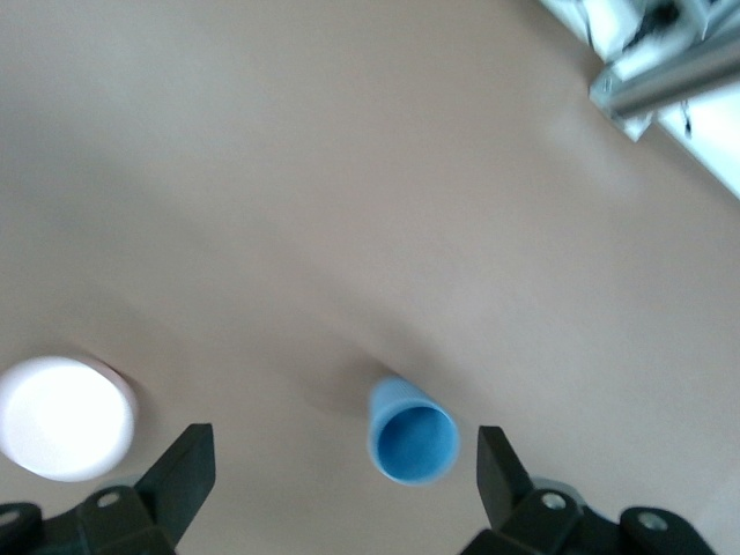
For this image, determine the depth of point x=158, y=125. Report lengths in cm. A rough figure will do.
46
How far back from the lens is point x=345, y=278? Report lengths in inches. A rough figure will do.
20
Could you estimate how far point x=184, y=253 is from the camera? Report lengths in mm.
473
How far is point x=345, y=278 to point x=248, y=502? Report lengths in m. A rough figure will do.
0.28
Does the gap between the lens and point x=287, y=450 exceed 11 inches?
yes
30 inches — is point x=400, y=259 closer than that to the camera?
yes
